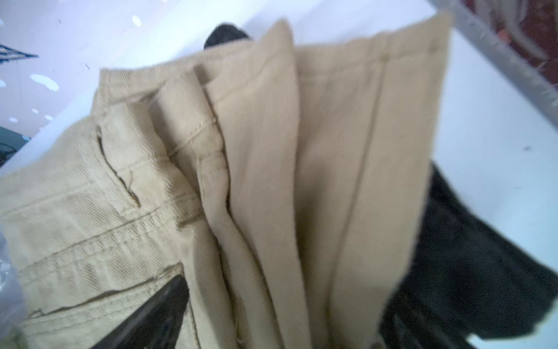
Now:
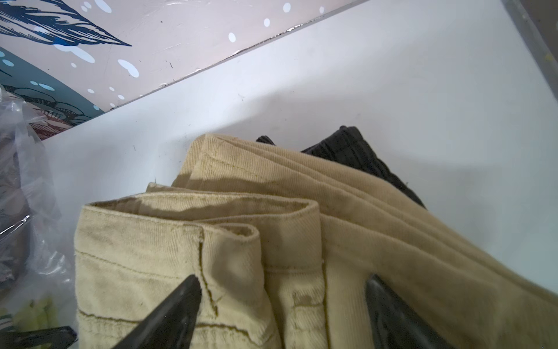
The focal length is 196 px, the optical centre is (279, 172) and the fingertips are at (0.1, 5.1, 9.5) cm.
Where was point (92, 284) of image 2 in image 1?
[21, 236]
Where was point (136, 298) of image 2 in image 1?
[62, 224]
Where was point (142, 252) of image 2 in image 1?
[52, 173]
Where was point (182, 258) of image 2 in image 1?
[85, 156]
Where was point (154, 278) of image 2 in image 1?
[71, 193]
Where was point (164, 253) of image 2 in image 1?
[71, 163]
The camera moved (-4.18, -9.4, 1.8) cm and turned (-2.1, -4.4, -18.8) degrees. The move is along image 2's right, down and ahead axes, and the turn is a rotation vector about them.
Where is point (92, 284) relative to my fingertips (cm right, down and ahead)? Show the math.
Same point in image 1: (21, 236)
Lens distortion: small
Corrected for the turn = (21, 236) rotated by (2.1, 4.4, 18.8) degrees = (54, 147)
Disparity in y = 147 - 284 = -137 px
Pixels from centre = 147 - 172 = -25 px
Depth = (focal length × move down - pixels from centre × move ahead) / disparity = (196 × (-9.4) - (-25) × 1.8) / (-137) = (-1842.4 - (-45)) / (-137) = -1797.4 / (-137) = 13.1 cm
Right of the camera ≈ -12.6 cm
Down from the camera ≈ 7.0 cm
From the fingertips = (right, down, depth) - fingertips = (-12.6, 7.0, 13.1) - (0.1, 5.1, 9.5) = (-12.7, 1.9, 3.6) cm
If I closed now, would that point be between the fingertips? no
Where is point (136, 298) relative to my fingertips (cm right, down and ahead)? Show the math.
Same point in image 1: (62, 224)
Lens distortion: small
Corrected for the turn = (62, 224) rotated by (2.1, 4.4, 18.8) degrees = (90, 148)
Disparity in y = 148 - 298 = -150 px
Pixels from centre = 148 - 172 = -24 px
Depth = (focal length × move down - pixels from centre × move ahead) / disparity = (196 × (-9.4) - (-24) × 1.8) / (-150) = (-1842.4 - (-43.2)) / (-150) = -1799.2 / (-150) = 12.0 cm
Right of the camera ≈ -8.8 cm
Down from the camera ≈ 7.2 cm
From the fingertips = (right, down, depth) - fingertips = (-8.8, 7.2, 12.0) - (0.1, 5.1, 9.5) = (-8.9, 2.1, 2.5) cm
If I closed now, would that point be between the fingertips? no
